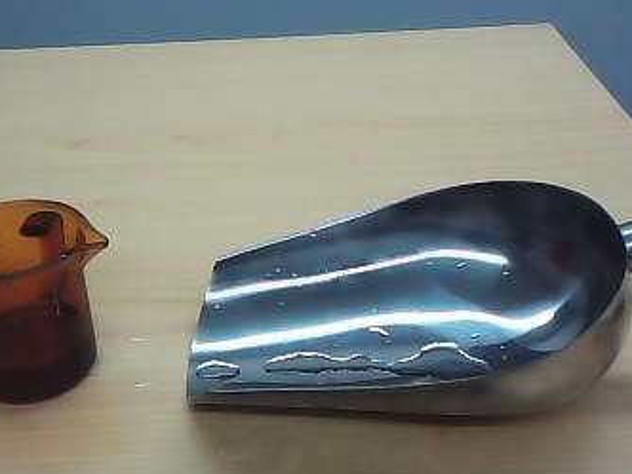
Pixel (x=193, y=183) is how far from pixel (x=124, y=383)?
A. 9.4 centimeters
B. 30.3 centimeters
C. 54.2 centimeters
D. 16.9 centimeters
D.
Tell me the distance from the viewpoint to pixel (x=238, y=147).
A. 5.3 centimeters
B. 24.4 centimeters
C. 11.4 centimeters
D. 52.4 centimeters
D.
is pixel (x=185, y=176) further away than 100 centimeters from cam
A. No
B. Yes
A.
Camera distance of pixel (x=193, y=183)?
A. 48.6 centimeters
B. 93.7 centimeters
A.
